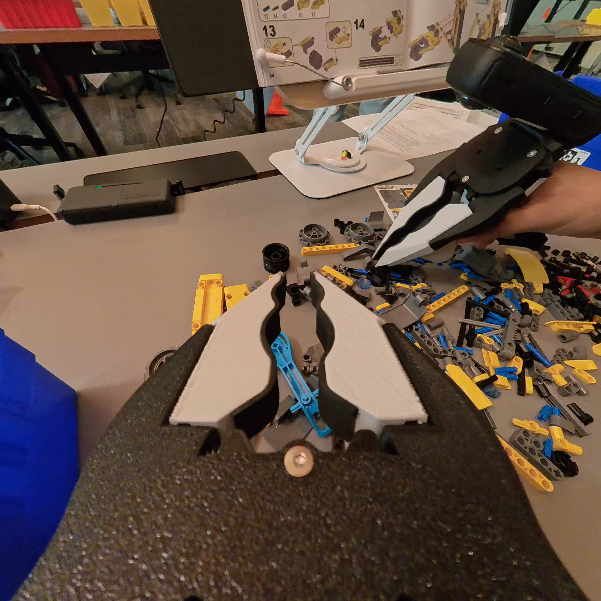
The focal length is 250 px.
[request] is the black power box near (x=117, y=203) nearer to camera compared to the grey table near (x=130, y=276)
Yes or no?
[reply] No.
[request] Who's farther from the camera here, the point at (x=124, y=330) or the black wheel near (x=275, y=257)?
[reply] The more distant is the black wheel near (x=275, y=257).
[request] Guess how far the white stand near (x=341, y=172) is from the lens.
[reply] The depth is 42.9 cm.
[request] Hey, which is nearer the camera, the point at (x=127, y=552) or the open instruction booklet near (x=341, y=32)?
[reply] The point at (x=127, y=552) is closer to the camera.
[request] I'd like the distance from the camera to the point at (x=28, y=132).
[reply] The camera is 217.8 cm from the point at (x=28, y=132).
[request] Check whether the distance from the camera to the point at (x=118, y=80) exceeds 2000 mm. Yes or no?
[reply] Yes.
